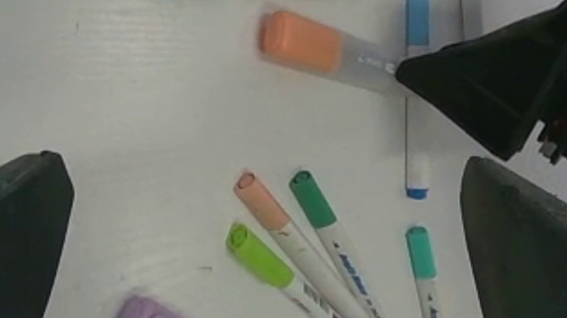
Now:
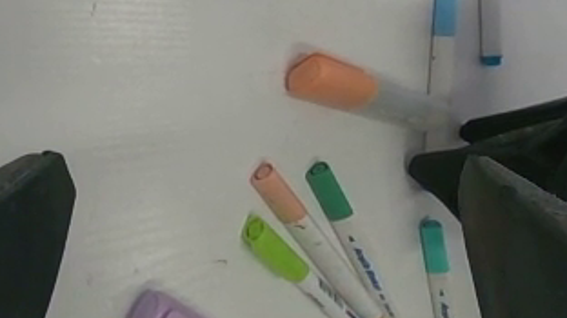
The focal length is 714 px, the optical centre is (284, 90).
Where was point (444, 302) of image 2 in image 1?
[433, 306]
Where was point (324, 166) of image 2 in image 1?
[306, 174]
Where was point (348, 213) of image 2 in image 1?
[331, 220]
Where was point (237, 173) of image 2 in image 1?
[220, 183]
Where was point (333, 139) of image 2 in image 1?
[315, 148]
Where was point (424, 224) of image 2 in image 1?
[410, 231]
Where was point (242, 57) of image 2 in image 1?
[223, 71]
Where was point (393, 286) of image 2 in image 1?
[380, 291]
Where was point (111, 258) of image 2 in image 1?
[98, 266]
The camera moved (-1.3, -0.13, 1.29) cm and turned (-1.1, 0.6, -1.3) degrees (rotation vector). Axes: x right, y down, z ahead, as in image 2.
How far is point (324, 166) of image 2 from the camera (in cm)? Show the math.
Match in image 1: (306, 174)
Lens distortion: small
Without the rotation = (306, 174) rotated by (1.1, -0.6, 1.3) degrees = (297, 161)
Parallax in x = 297 - 324 = -27 px
Pixels from centre = 297 - 284 = 13 px
Depth = (focal length × move right - pixels from centre × move ahead) / parallax = (714 × (-1.3) - 13 × 1.29) / (-27) = (-928.2 - 16.77) / (-27) = -944.97 / (-27) = 35.0 cm
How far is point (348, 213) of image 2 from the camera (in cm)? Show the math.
Match in image 1: (331, 220)
Lens distortion: small
Without the rotation = (331, 220) rotated by (1.1, -0.6, 1.3) degrees = (321, 207)
Parallax in x = 321 - 348 = -27 px
Pixels from centre = 321 - 284 = 37 px
Depth = (focal length × move right - pixels from centre × move ahead) / parallax = (714 × (-1.3) - 37 × 1.29) / (-27) = (-928.2 - 47.73) / (-27) = -975.93 / (-27) = 36.1 cm
